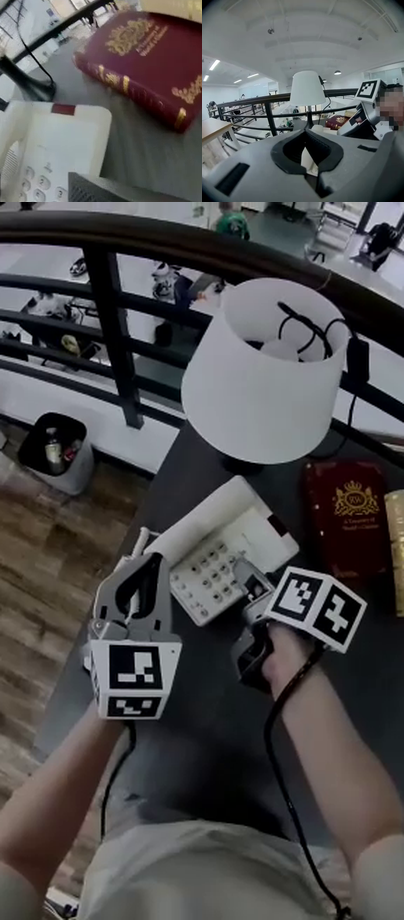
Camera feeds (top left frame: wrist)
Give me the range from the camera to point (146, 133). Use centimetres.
18.3 cm

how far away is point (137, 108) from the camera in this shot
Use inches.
8.3 in

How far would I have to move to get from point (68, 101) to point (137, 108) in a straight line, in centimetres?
13.0 cm

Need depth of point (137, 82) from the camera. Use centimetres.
19.2 cm

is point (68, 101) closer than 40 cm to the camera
Yep

